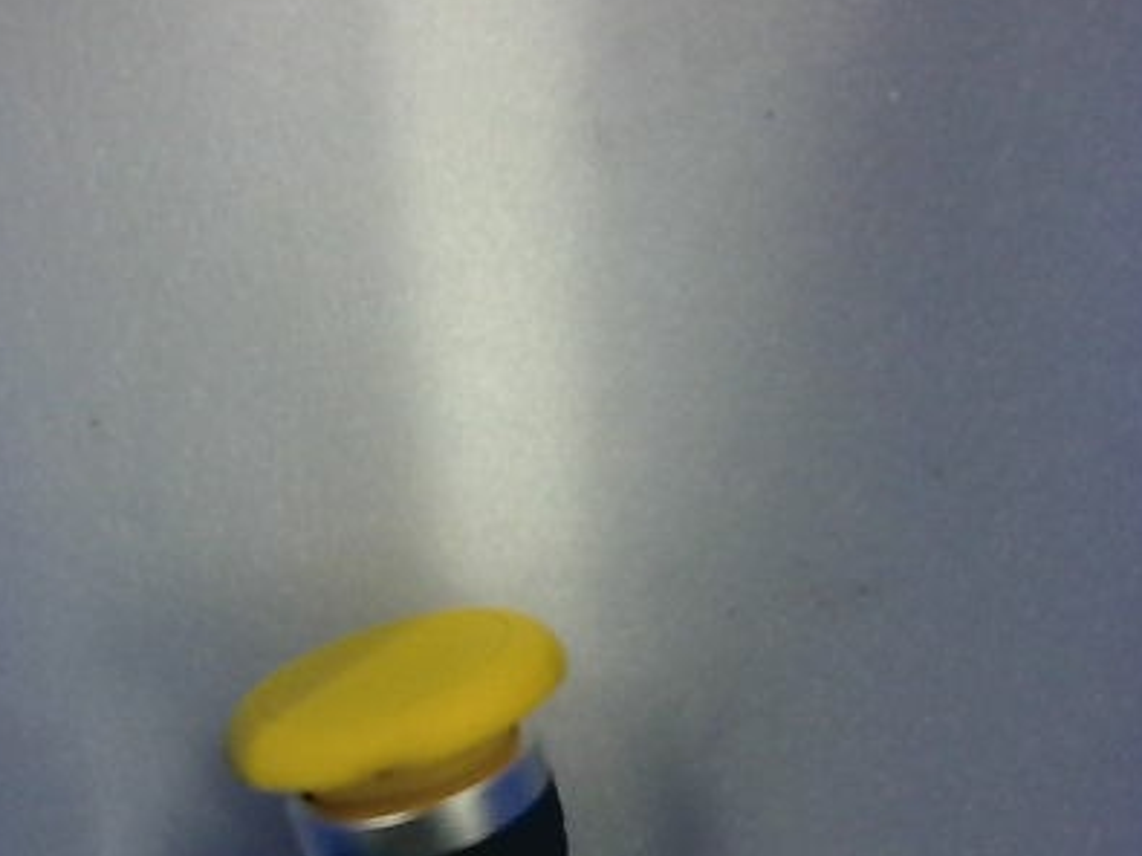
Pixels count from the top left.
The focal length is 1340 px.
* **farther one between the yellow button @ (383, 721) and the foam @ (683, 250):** foam
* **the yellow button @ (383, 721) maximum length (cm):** 3.7
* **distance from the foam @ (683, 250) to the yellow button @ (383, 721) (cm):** 6.8
